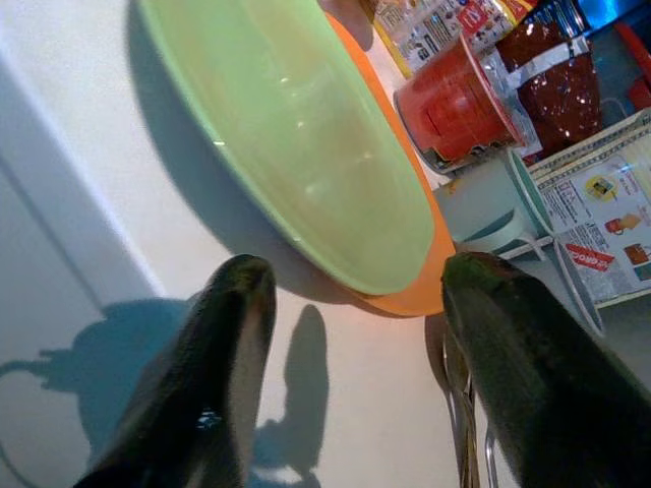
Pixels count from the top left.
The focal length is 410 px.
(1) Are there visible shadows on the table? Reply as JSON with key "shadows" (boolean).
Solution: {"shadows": true}
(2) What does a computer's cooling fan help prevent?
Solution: Overheating
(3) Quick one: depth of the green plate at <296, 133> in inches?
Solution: 8.7 inches.
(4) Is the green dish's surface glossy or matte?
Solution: Glossy
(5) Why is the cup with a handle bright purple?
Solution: The cup with a handle isn't purple; it's a pale, whitish colour.
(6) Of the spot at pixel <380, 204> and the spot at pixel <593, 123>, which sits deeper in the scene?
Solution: The spot at pixel <593, 123>.
